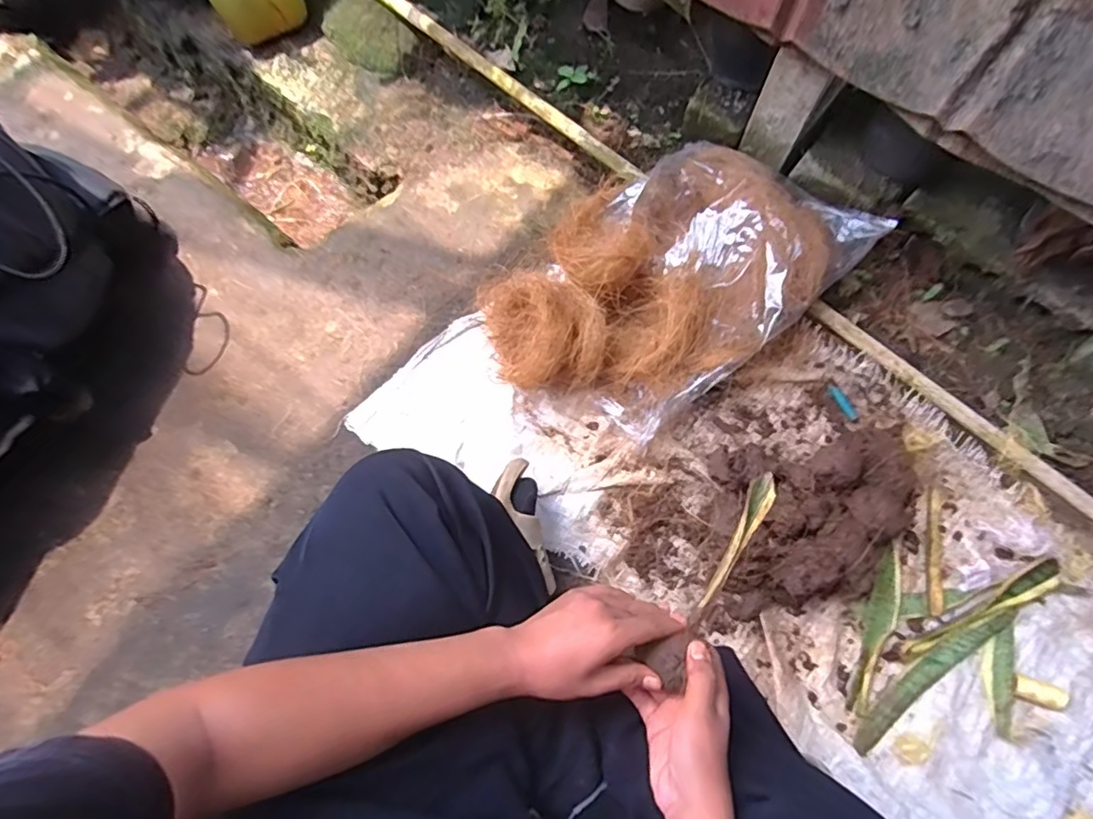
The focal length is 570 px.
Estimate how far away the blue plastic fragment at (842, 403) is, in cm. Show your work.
Edges: (829, 385), (856, 421)
True span ≈ 6.0 cm
Span in the image = √((856 - 829)² + (421 - 385)²) = 45 px
Depth = focal length · true span / span in the image = 570 · 6.0 / 45 = 76.0 cm
